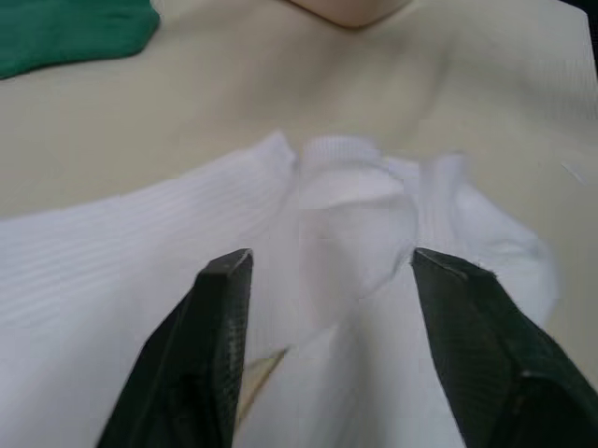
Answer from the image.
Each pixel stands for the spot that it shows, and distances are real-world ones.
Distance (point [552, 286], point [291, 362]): 0.117 m.
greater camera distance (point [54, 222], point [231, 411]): Point [54, 222].
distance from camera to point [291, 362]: 0.114 m.
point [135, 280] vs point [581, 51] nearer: Point [135, 280].
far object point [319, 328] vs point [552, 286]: Point [552, 286].
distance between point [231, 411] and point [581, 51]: 0.449 m.
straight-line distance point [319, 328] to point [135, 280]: 0.063 m.
